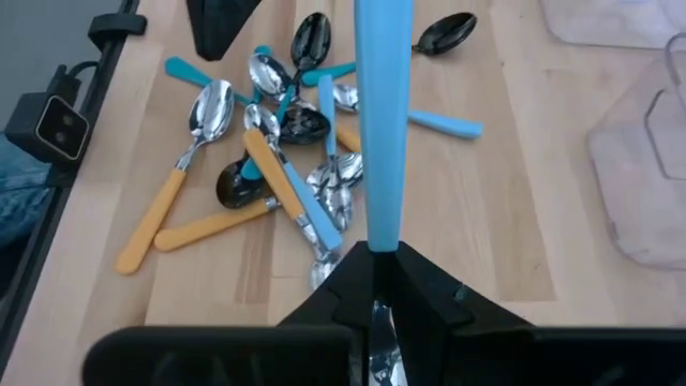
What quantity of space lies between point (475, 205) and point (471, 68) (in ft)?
0.53

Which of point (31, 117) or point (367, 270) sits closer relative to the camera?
point (367, 270)

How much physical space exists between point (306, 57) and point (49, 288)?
0.988ft

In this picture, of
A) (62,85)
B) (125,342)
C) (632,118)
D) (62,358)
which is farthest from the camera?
(632,118)

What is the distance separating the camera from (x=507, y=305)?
0.916ft

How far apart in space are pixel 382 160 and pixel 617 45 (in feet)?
1.52

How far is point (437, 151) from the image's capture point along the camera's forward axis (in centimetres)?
33.5

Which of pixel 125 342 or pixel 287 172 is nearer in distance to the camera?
pixel 125 342

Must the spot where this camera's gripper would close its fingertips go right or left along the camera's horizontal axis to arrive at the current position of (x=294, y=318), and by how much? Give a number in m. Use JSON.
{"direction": "left", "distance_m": 0.019}

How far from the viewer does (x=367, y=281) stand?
0.08m

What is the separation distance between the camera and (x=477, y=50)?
38.8 cm

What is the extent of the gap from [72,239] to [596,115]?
1.669 ft

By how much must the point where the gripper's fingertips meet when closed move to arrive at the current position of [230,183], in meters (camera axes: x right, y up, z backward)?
(-0.106, 0.027, -0.183)

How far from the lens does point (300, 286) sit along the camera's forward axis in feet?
0.92

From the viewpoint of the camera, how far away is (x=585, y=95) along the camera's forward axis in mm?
367

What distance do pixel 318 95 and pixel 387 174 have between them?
0.27m

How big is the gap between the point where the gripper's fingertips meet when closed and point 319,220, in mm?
179

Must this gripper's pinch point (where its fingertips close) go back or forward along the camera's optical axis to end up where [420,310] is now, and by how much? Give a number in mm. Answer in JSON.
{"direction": "back", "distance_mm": 38}

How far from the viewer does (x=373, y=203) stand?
9.2 cm

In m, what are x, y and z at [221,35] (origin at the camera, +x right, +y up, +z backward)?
(-0.069, 0.089, -0.195)

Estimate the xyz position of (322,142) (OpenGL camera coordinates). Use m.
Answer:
(-0.021, 0.050, -0.334)

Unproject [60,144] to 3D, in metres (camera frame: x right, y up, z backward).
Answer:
(-0.240, 0.042, -0.291)

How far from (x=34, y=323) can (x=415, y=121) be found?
35.9cm

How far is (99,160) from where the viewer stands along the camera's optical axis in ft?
1.04

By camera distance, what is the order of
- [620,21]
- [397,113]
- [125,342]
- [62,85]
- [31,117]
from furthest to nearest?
1. [620,21]
2. [62,85]
3. [31,117]
4. [397,113]
5. [125,342]

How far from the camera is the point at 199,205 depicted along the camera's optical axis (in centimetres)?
30.5
